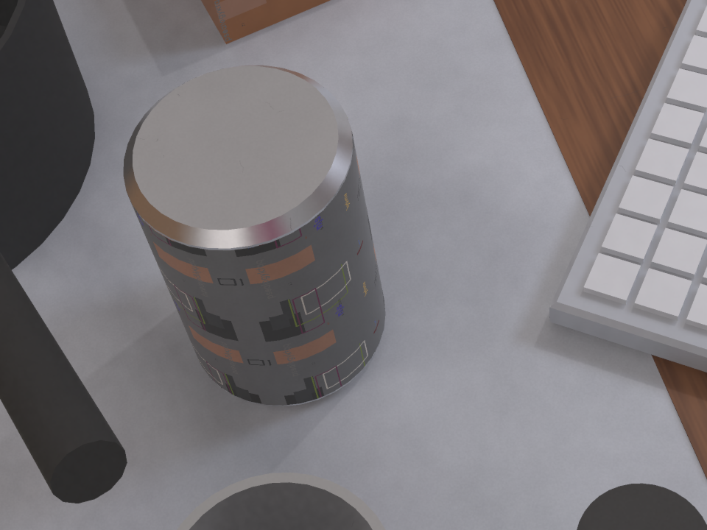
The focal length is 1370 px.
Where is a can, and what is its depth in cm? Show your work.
Pixel: (261, 231)
Edge pixels: (163, 278), (363, 192)
Apparent size = √((363 − 163)² + (278 − 192)²) = 218 px
Physical size ≈ 7.2 cm
Depth = focal length × physical size / apparent size = 1370 × 7.2 / 218 = 45.2 cm
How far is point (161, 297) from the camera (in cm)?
53.7
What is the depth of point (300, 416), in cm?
50.0
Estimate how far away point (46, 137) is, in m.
0.535
